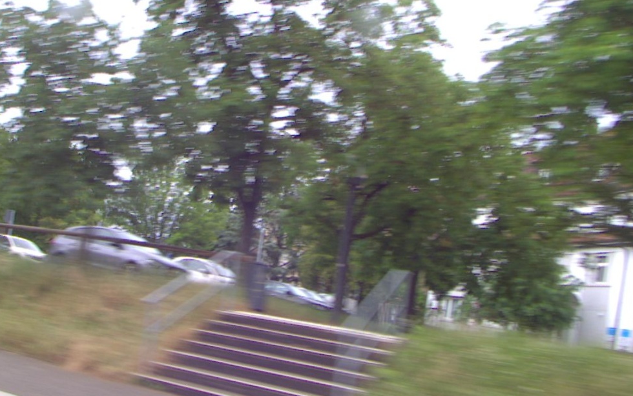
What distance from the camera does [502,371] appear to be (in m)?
8.14

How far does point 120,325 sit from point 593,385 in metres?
6.28

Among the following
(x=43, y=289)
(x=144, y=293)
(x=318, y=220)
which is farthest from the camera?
(x=318, y=220)

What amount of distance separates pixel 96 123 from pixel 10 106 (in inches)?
123

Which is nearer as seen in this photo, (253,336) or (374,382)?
(374,382)

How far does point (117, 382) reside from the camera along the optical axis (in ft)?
24.8

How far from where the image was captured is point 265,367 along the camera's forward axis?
8.15 metres

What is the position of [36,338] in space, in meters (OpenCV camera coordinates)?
(-4.05, 1.93, 8.60)

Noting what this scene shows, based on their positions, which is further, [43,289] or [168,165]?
[168,165]

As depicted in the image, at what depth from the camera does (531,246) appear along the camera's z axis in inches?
905

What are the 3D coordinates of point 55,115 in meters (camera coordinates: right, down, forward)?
(-4.14, -1.29, 9.84)

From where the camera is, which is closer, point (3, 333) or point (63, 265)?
point (3, 333)

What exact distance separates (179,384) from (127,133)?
4.71 metres

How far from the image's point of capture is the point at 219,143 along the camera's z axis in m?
13.6

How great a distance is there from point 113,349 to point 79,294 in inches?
86.4

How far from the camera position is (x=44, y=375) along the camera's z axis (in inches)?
277

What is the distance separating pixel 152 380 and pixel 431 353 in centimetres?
357

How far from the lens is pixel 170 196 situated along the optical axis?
38.8 meters

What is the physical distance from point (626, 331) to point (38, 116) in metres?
38.4

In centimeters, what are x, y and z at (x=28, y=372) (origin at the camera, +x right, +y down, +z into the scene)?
(-345, 198, 704)

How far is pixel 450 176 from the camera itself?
19.5 meters

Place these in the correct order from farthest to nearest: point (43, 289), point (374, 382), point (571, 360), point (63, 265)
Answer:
point (63, 265) > point (43, 289) > point (571, 360) > point (374, 382)

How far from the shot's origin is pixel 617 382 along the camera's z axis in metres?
8.05
